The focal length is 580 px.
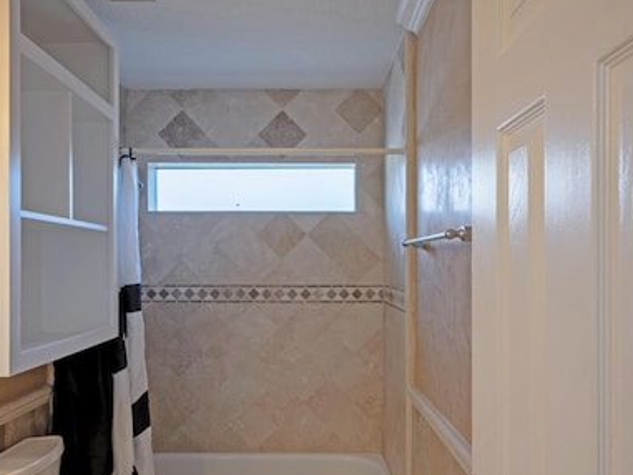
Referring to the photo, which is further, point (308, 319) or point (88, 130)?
point (308, 319)

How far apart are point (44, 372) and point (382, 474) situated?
5.69 feet

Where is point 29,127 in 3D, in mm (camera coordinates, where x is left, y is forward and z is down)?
(977, 1961, -373)

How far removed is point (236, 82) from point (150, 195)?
2.63 feet

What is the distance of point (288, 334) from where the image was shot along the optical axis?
3240mm

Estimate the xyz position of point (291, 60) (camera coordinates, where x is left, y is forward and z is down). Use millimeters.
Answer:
(124, 2859, -853)

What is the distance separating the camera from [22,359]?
152cm

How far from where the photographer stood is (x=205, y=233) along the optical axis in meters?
3.27

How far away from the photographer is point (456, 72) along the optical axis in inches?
68.6

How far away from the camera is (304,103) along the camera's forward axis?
3.31 m

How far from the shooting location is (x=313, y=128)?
3.31 metres

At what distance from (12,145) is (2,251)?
275mm

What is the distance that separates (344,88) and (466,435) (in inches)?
87.6

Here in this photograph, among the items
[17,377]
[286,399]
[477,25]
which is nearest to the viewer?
[477,25]

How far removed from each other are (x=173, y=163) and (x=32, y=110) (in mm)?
1391

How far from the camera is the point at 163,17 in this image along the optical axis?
92.6 inches

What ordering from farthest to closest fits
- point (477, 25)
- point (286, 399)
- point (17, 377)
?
point (286, 399) > point (17, 377) > point (477, 25)

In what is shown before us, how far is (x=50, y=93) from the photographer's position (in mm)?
1947

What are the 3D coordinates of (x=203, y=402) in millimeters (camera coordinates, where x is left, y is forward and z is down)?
(638, 3205, 932)

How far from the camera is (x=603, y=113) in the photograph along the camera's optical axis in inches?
22.6

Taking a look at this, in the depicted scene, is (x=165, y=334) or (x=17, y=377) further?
(x=165, y=334)

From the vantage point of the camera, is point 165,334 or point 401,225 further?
point 165,334

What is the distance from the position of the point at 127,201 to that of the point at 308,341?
4.20ft
